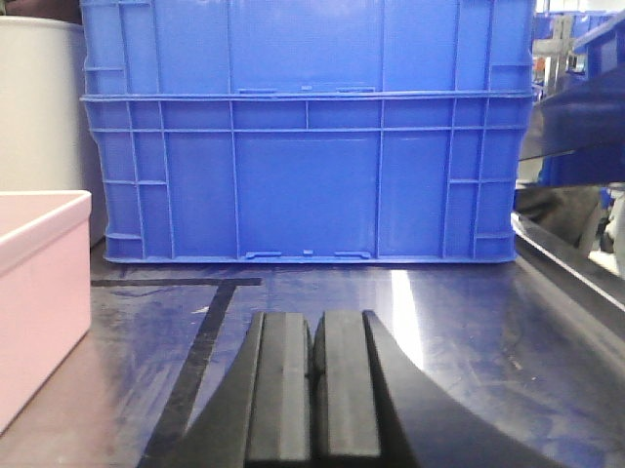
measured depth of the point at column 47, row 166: 46.1 cm
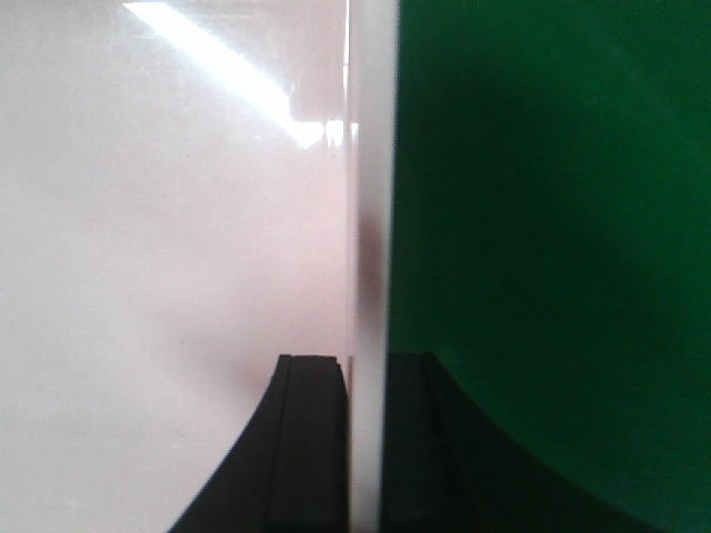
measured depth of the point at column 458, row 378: 26.2 cm
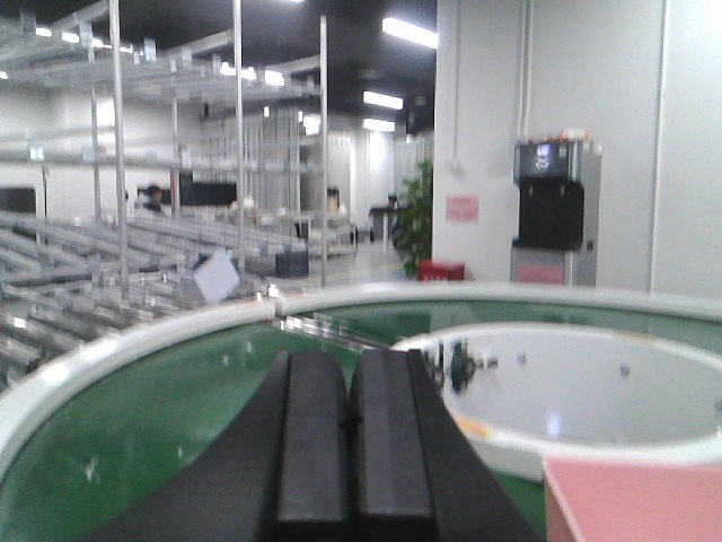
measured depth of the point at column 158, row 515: 7.0 cm
